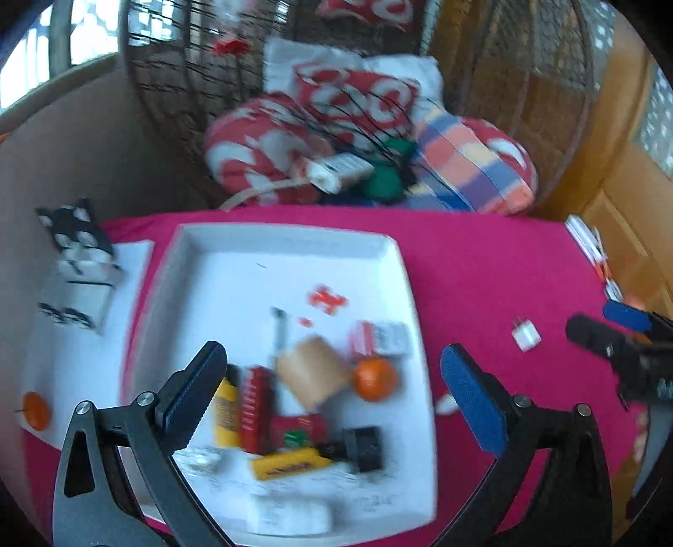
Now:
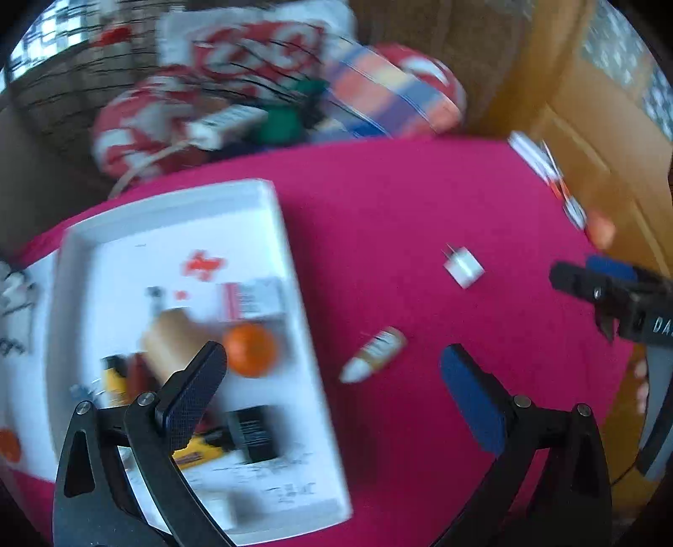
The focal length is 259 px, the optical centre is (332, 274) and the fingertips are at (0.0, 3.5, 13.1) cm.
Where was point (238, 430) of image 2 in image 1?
[353, 445]
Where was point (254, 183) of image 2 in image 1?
[382, 238]
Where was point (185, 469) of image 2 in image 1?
[286, 476]
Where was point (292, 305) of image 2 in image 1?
[413, 348]
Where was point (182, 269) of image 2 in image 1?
[308, 299]
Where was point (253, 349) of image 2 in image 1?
[380, 379]
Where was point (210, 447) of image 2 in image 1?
[320, 458]
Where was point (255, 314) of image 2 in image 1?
[384, 351]
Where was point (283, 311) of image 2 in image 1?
[406, 351]
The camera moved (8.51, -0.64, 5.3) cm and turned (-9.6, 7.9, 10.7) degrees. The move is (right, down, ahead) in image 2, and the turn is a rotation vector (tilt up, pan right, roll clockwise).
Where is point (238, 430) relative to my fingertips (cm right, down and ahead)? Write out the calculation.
In image 1: (353, 445)
Lens distortion: too large to triangulate
Estimated depth ≈ 15.7 cm
Right of the camera ≈ -7.0 cm
Down from the camera ≈ 11.5 cm
Offset = (right, down, depth) - fingertips = (-7.0, 11.5, 15.7) - (0.0, 3.5, 13.1) = (-7.0, 8.0, 2.6) cm
If I closed now, would that point be between the fingertips? no
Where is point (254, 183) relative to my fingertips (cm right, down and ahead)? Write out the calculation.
In image 1: (382, 238)
Lens distortion: too large to triangulate
Estimated depth ≈ 24.5 cm
Right of the camera ≈ -8.0 cm
Down from the camera ≈ -9.3 cm
Offset = (right, down, depth) - fingertips = (-8.0, -9.3, 24.5) - (0.0, 3.5, 13.1) = (-8.0, -12.8, 11.4) cm
If I closed now, would that point be between the fingertips? no
